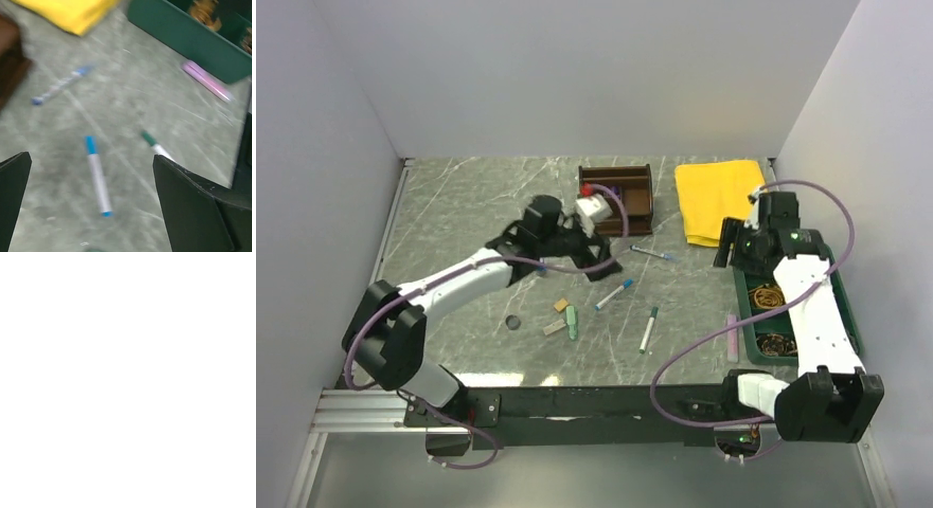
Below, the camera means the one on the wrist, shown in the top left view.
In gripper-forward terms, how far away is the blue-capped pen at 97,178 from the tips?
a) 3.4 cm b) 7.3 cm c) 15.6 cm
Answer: b) 7.3 cm
